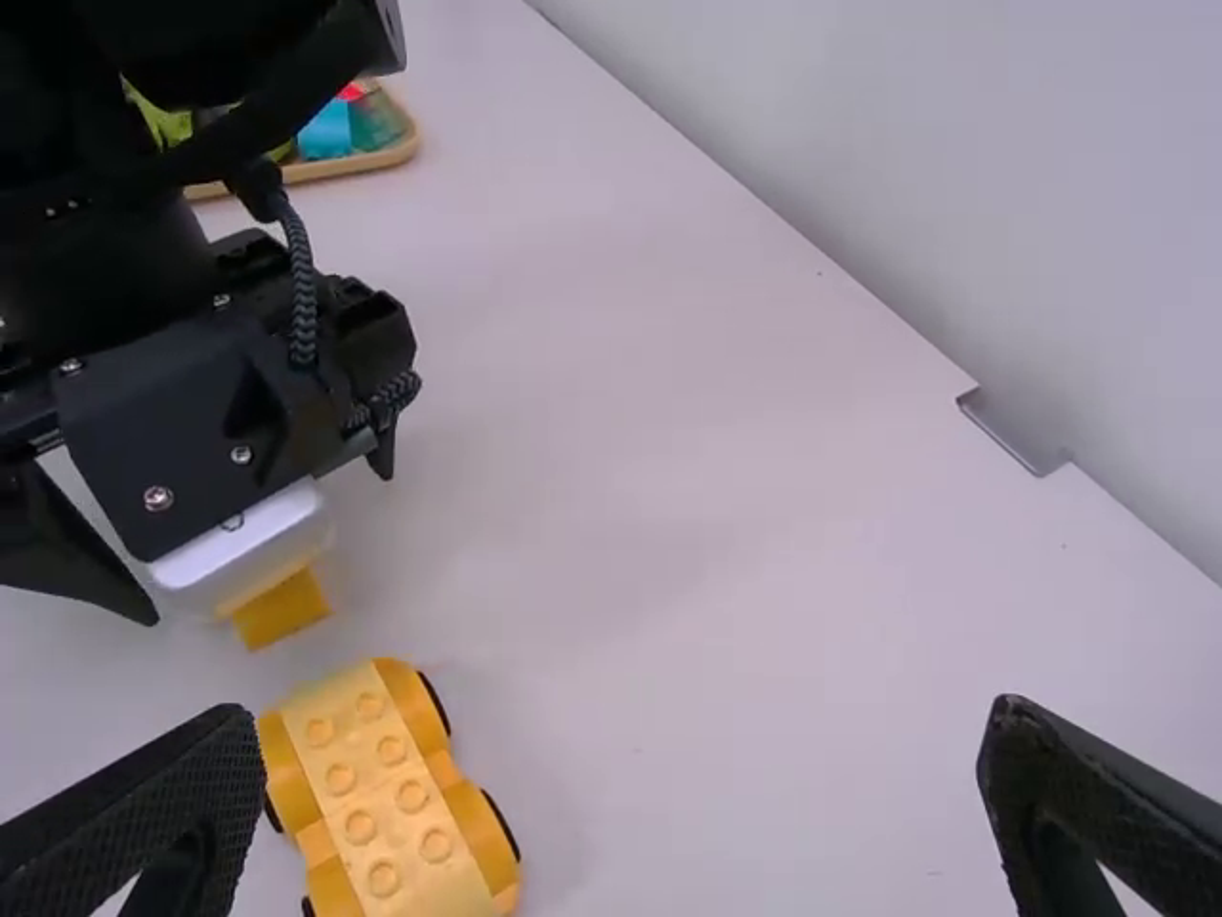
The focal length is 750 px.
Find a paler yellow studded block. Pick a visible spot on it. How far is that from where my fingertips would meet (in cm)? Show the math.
Where the fingertips would meet: pixel (618, 742), depth ≈ 9.5 cm
Paler yellow studded block: pixel (396, 835), depth ≈ 21.4 cm
Forward = object depth − fingertip depth = 21.4 − 9.5 = 11.9 cm
Right of the fingertips ≈ -6.3 cm
Down from the fingertips ≈ 7.1 cm
Straight-line distance = √(forward² + right² + down²) = √(11.9² + (-6.3)² + 7.1²) = 15.2 cm
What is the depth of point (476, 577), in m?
0.315
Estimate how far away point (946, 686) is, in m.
0.318
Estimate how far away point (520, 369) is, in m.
0.396
